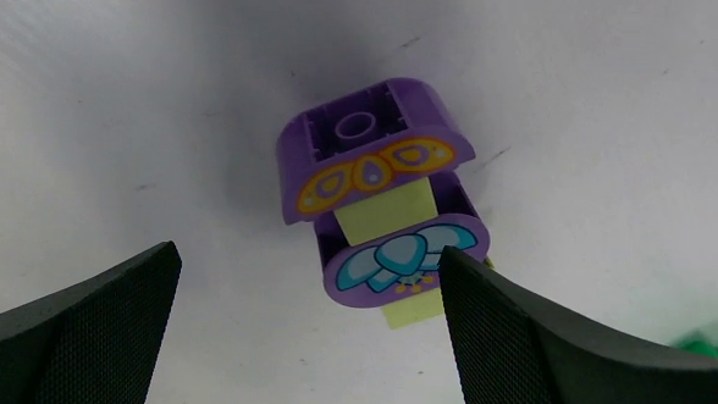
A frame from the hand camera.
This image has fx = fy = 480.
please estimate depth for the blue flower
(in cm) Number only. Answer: 17.2
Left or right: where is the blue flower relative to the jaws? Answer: right
